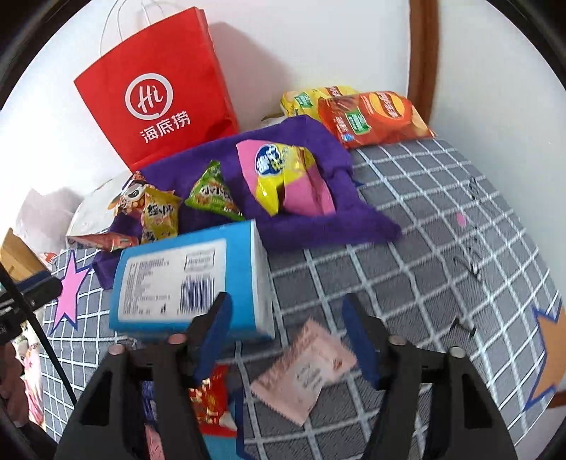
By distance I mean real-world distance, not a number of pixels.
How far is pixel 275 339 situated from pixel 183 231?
17.5cm

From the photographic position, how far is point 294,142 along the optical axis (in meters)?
0.302

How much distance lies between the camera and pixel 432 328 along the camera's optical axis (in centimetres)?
15.1

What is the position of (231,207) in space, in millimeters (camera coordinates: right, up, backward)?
(-63, 38, -240)

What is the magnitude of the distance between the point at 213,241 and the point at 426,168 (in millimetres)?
300

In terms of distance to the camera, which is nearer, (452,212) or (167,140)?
(452,212)

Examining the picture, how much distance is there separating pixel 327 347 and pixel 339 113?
0.998 feet

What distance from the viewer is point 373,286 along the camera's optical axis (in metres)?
0.185

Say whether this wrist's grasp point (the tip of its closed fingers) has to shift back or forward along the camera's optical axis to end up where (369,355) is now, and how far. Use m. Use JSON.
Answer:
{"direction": "back", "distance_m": 0.057}

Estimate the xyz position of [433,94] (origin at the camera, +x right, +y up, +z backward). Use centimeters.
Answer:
(37.7, 37.7, -36.9)

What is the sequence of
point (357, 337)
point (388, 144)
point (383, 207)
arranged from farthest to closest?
point (388, 144) > point (383, 207) > point (357, 337)

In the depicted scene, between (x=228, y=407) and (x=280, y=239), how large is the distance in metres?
0.162

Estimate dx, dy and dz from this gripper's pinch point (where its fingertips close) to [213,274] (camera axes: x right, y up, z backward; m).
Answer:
(-0.054, 0.012, -0.021)

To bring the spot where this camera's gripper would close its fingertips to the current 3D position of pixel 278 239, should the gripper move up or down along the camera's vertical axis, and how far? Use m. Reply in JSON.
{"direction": "up", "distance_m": 0.038}

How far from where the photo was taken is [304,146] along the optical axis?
0.294m

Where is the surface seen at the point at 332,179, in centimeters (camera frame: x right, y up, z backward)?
(5.3, 7.0, -24.0)

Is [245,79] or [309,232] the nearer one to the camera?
[309,232]

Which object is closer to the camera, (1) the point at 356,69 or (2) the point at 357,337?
(2) the point at 357,337

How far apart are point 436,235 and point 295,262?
15.7 cm

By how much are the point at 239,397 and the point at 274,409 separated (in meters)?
0.032

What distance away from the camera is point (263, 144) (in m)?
0.218

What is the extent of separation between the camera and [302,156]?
227 mm

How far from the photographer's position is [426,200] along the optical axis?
0.741 ft

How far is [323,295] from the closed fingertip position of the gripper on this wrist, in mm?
69

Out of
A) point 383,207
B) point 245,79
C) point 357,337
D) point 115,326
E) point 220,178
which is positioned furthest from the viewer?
point 245,79

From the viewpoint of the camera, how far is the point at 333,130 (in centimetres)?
28.4

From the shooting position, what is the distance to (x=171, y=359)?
0.200 ft
